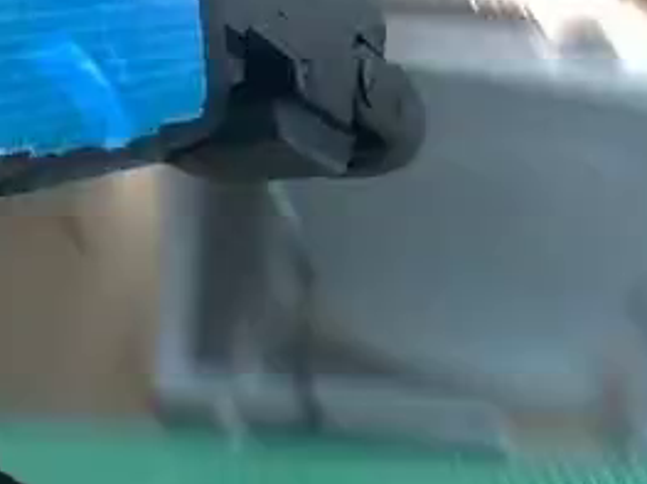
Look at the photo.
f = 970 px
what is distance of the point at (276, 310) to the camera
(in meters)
1.170
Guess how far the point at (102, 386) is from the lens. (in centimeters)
168.0
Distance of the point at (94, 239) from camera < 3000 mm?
Yes
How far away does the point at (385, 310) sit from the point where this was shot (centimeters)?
112.1
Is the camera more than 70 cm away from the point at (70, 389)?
Yes
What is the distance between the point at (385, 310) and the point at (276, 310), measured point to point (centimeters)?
13.6
